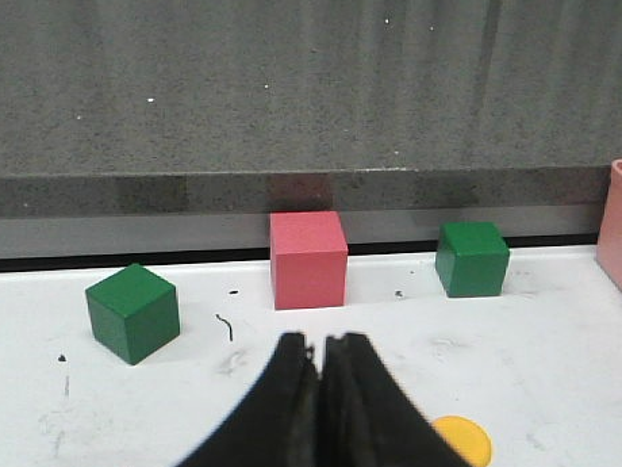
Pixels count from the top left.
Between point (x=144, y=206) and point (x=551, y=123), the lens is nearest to point (x=144, y=206).
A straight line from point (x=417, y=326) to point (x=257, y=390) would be 0.47 meters long.
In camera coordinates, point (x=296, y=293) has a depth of 0.56 meters.
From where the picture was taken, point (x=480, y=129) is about 0.66 meters away.
